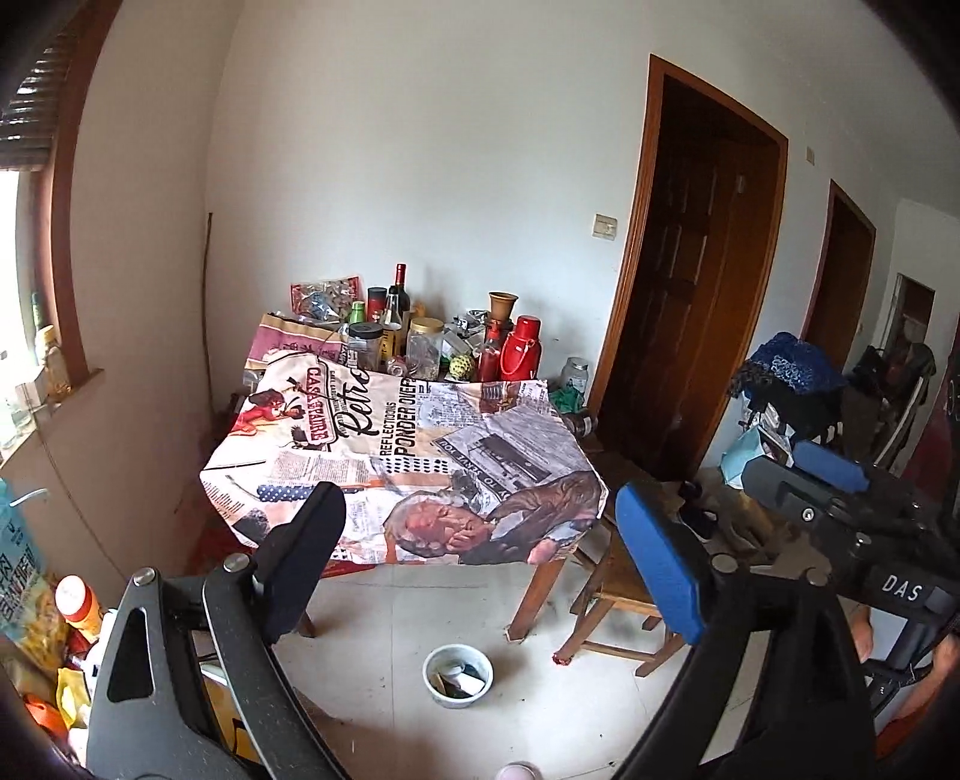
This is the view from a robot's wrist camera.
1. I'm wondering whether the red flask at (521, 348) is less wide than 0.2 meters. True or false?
true
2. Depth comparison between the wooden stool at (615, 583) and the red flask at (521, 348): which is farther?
The red flask is deeper.
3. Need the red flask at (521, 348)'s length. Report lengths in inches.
Estimated 6.7 inches.
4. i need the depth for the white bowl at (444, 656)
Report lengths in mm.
Looks like 804 millimeters.
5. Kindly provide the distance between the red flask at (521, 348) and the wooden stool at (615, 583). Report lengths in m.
Just about 0.645 meters.
